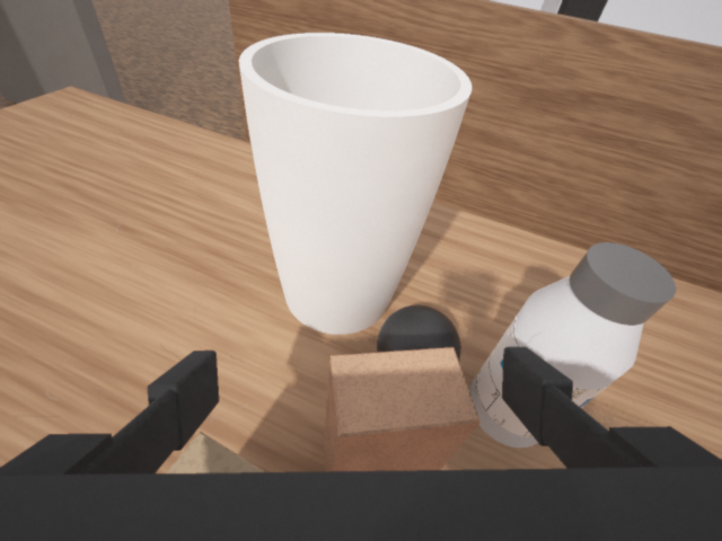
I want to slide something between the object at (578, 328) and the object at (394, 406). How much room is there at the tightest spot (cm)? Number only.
4

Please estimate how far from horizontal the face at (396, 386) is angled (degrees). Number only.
0

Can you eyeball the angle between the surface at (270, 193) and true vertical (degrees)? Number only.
5

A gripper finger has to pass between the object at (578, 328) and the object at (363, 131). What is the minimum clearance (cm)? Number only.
6

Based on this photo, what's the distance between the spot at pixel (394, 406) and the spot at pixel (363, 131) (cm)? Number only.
9

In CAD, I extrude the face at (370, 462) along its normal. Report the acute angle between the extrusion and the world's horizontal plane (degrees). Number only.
0

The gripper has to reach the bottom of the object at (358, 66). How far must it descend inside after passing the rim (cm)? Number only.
14

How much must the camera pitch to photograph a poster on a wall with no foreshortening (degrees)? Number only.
46

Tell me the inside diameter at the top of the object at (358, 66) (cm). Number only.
9

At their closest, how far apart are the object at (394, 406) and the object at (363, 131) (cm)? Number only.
6

